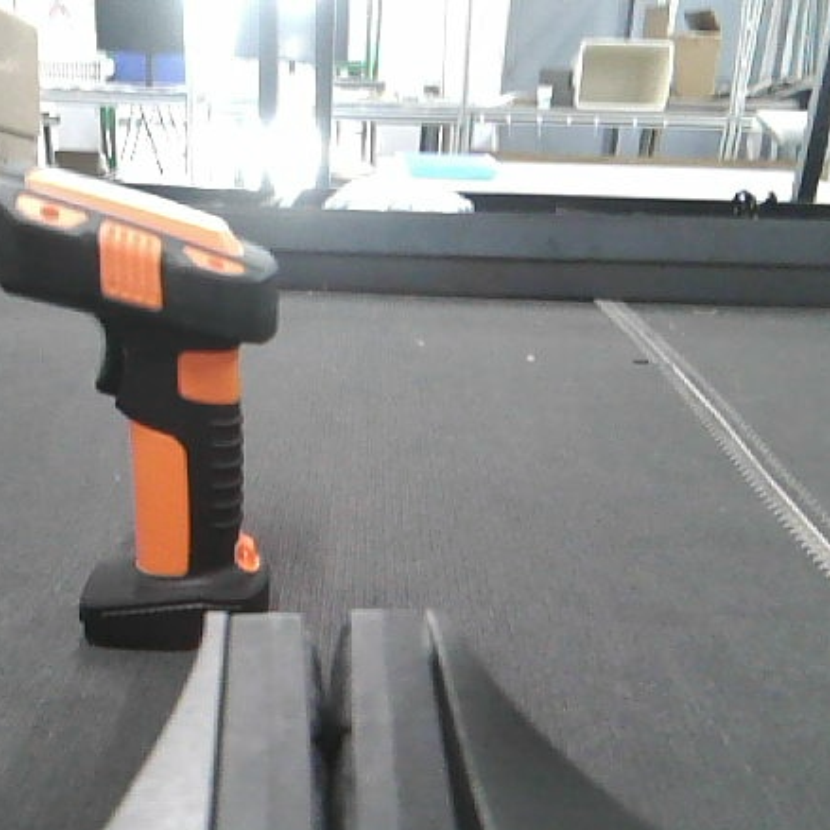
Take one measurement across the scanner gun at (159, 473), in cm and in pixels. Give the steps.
Physical size ≈ 18.3 cm
Edge pixels: (127, 187), (180, 649)
Size in the image = √((180 - 127)² + (649 - 187)²) = 465 px
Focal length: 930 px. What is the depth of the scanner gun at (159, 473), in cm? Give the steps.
Distance = focal length · physical size / size in the image = 930 · 18.3 / 465 = 36.6 cm
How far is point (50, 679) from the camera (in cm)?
36.7
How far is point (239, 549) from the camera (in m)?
0.389
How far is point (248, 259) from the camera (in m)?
0.334
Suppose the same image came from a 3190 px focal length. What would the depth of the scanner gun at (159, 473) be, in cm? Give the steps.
Distance = focal length · physical size / size in the image = 3190 · 18.3 / 465 = 125.5 cm
